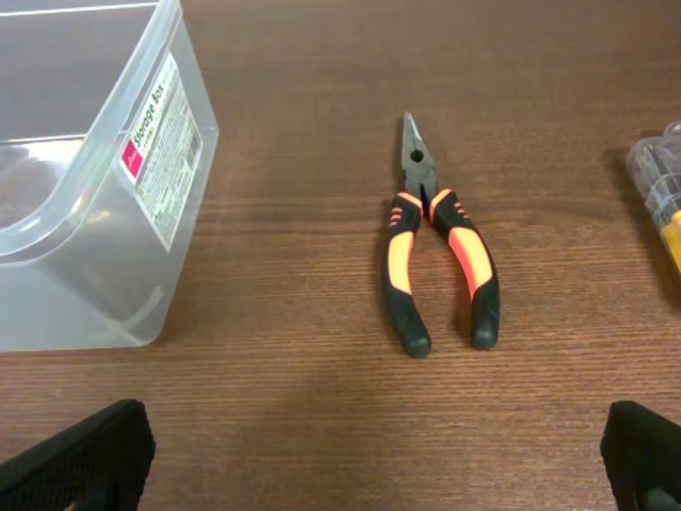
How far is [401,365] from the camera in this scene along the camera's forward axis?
21.3cm

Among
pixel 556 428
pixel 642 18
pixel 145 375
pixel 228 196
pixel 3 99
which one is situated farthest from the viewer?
pixel 642 18

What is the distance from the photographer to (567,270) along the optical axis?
0.23m

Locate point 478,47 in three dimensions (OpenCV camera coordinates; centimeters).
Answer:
(10.6, -16.0, 35.2)

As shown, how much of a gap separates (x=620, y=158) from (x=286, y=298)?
8.29 inches

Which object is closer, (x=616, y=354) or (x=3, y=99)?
(x=616, y=354)

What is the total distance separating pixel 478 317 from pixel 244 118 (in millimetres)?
219

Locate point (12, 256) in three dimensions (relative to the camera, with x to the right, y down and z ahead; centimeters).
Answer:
(-11.0, 0.0, 16.6)

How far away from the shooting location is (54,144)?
0.34 meters

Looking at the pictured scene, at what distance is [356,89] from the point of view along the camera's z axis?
33.8cm

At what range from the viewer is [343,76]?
350mm

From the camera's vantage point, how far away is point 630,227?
0.781 feet

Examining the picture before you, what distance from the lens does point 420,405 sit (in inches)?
7.89

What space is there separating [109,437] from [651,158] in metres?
0.29

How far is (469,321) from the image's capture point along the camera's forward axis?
0.722 ft

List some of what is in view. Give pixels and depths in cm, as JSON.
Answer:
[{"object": "pliers", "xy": [468, 256], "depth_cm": 22.2}, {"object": "wooden table", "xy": [569, 80], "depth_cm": 31.6}, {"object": "container", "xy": [45, 211], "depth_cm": 16.6}, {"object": "white label", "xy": [153, 145], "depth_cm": 22.0}]

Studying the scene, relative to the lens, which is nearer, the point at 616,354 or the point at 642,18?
the point at 616,354

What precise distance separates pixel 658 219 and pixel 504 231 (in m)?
0.08
